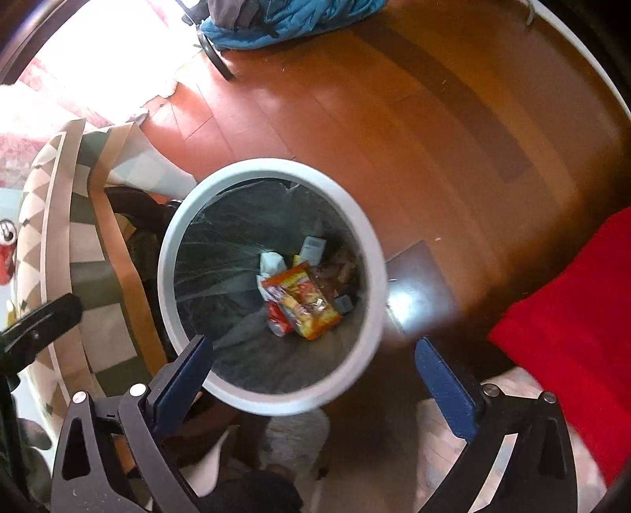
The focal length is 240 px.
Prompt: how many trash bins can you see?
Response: there is one trash bin.

Prompt: distance from camera to the spot located at (335, 276) (mm)?
Response: Along the camera's viewing axis, the spot located at (335, 276) is 391 mm out.

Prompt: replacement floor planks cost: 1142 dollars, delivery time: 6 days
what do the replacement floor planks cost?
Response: the replacement floor planks cost 1142 dollars.

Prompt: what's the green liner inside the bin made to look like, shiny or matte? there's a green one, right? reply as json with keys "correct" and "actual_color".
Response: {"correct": false, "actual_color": "black"}

Prompt: Report the depth value at the orange snack packet located at (306, 302). Report lengths in mm.
Response: The z-distance from the camera to the orange snack packet located at (306, 302) is 352 mm.

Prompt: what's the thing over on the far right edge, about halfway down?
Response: a bright red cloth

